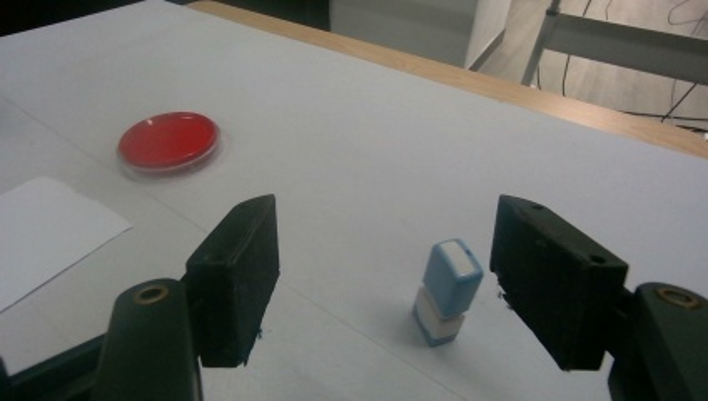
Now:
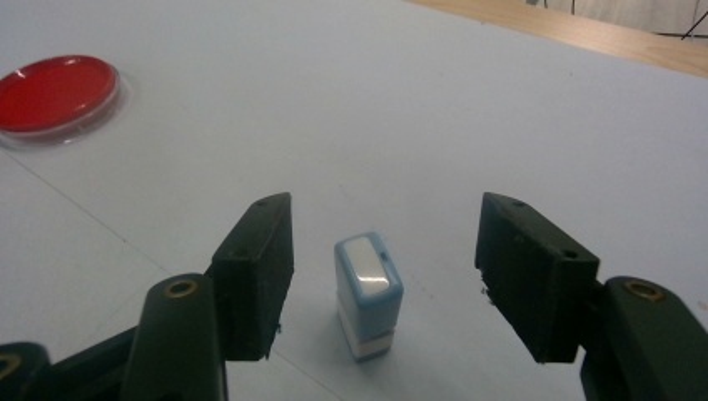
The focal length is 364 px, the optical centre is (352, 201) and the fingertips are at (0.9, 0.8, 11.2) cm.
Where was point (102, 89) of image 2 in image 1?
[207, 141]
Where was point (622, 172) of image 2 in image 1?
[621, 219]
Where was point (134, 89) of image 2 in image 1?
[228, 144]
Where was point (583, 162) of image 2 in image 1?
[590, 210]
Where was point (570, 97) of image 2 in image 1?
[574, 161]
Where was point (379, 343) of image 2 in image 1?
[453, 326]
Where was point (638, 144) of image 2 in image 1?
[631, 199]
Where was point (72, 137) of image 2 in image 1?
[182, 176]
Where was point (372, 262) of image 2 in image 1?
[462, 256]
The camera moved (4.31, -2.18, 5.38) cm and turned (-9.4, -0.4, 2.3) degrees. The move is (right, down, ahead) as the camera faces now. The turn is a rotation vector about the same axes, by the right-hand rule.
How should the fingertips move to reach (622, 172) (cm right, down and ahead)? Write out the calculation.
Same point in image 1: (621, 219)
Lens distortion: small
Corrected for the turn = (621, 219) rotated by (9.4, 0.4, -2.3) degrees = (626, 148)
Parallax in y = 148 - 172 = -24 px
Pixels from centre = 148 - 201 = -53 px
Depth = (focal length * move down - pixels from centre * move ahead) / parallax = (364 * (-2.18) - (-53) * 5.38) / (-24) = (-793.52 - (-285.14)) / (-24) = -508.38 / (-24) = 21.2 cm
Right of the camera: about 15.9 cm
Down from the camera: about -1.7 cm
From the fingertips = (right, down, depth) - fingertips = (15.9, -1.7, 21.2) - (0.9, 0.8, 11.2) = (15.0, -2.5, 10.0) cm
Between the fingers? no
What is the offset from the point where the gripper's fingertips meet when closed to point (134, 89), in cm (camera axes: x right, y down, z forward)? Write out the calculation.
Same point in image 1: (228, 144)
Lens distortion: small
Corrected for the turn = (228, 144) rotated by (9.4, 0.4, -2.3) degrees = (223, 86)
Parallax in x = 223 - 134 = 89 px
Pixels from centre = 223 - 352 = -129 px
Depth = (focal length * move right - pixels from centre * move ahead) / parallax = (364 * 4.31 - (-129) * 5.38) / 89 = (1568.84 - (-694.02)) / 89 = 2262.86 / 89 = 25.4 cm
Right of the camera: about -15.4 cm
Down from the camera: about -7.9 cm
From the fingertips = (right, down, depth) - fingertips = (-15.4, -7.9, 25.4) - (0.9, 0.8, 11.2) = (-16.3, -8.7, 14.2) cm
Between the fingers? no
